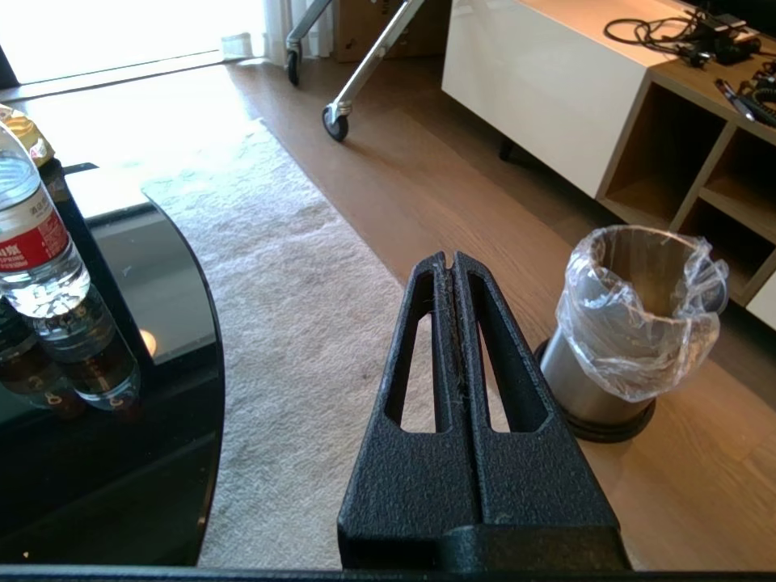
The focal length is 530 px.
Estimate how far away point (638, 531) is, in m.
0.812
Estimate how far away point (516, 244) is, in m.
1.257
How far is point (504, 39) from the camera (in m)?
1.262
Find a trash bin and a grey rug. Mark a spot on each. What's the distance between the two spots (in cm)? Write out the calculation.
Trash bin: pixel (664, 322), depth ~ 68.0 cm
Grey rug: pixel (308, 293), depth ~ 109.9 cm
Offset across the image ~ 53.3 cm
Depth offset = 109.9 - 68.0 = 41.9 cm
Straight-line distance = sqrt(offset across the image**2 + depth offset**2) = sqrt(53.3**2 + 41.9**2) = 67.8 cm
